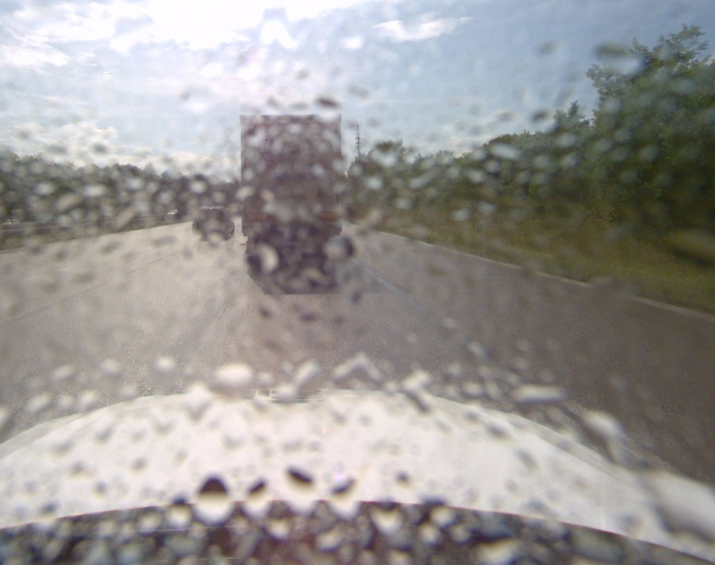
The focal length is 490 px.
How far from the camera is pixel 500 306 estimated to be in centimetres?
783

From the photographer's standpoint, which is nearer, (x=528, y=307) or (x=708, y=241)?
(x=528, y=307)

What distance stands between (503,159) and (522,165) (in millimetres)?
6576

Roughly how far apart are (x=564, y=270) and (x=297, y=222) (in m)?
6.07

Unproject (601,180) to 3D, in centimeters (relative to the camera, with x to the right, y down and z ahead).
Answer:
(864, -379, 1919)

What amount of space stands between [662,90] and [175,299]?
17.9 metres

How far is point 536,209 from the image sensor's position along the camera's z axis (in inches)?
1104

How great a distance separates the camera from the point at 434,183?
49072mm

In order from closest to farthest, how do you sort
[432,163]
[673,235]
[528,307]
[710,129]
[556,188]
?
[528,307] → [710,129] → [673,235] → [556,188] → [432,163]

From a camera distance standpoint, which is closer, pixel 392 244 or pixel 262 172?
pixel 262 172

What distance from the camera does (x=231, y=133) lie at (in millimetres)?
11781

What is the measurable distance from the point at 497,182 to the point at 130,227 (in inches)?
1019

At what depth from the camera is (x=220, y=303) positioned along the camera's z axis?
24.9 ft

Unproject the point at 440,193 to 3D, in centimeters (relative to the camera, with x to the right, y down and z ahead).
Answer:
(697, -790, 4468)

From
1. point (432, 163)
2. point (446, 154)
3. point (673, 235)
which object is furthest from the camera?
point (432, 163)

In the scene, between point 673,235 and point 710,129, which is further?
point 673,235

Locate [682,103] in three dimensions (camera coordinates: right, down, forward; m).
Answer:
(10.64, -6.00, 17.72)

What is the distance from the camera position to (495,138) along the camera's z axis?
1444 inches

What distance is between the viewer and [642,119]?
18.4m

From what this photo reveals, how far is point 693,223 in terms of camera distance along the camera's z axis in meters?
17.6

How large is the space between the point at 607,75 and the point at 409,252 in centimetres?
1424

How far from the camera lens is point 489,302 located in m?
8.21

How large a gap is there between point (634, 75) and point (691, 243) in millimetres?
10885
